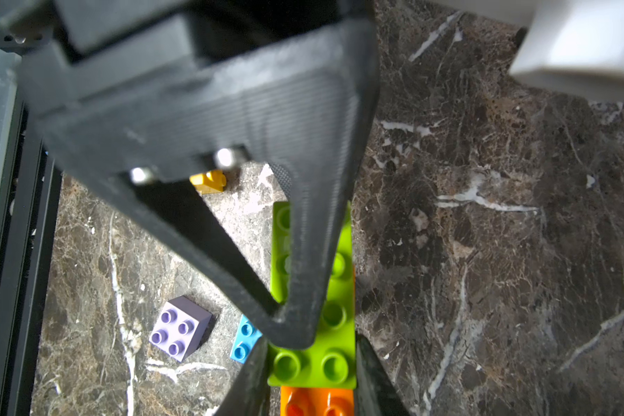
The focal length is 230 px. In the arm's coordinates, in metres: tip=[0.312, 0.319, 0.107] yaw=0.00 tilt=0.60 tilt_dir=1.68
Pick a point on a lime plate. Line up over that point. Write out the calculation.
Lime plate: pixel (311, 363)
Where the gripper would land: (309, 347)
Error right in the image ≈ 0.001 m
Error up in the image ≈ 0.000 m
Image right, in the arm's axes = (cos(yaw), sin(yaw)) = (cos(0.00), sin(0.00)) = (1.000, 0.000)
Image up, in the arm's axes = (-sin(yaw), cos(yaw)) = (0.000, 1.000)
Move = error right · image right + error up · image up = 0.001 · (1.000, 0.000) + 0.000 · (0.000, 1.000) = (0.001, 0.000) m
Target = tip + move = (0.312, 0.319) + (0.001, 0.000) = (0.313, 0.319) m
Length of the move = √(0.001² + 0.000²) = 0.001 m
Lined up to begin with (within 0.02 m)? 0.001 < 0.02, so yes
